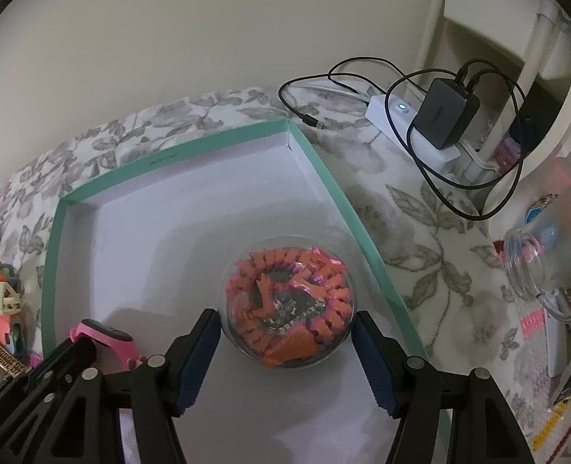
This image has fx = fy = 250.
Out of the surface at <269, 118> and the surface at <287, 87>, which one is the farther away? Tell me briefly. The surface at <287, 87>, by depth.
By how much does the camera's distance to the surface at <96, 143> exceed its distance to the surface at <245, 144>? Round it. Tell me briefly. It's 4 cm deeper.
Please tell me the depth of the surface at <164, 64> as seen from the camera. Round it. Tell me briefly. Maybe 26 cm.
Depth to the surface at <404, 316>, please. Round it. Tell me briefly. I'd estimate 12 cm.
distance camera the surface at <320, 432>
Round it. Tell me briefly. Around 10 cm.
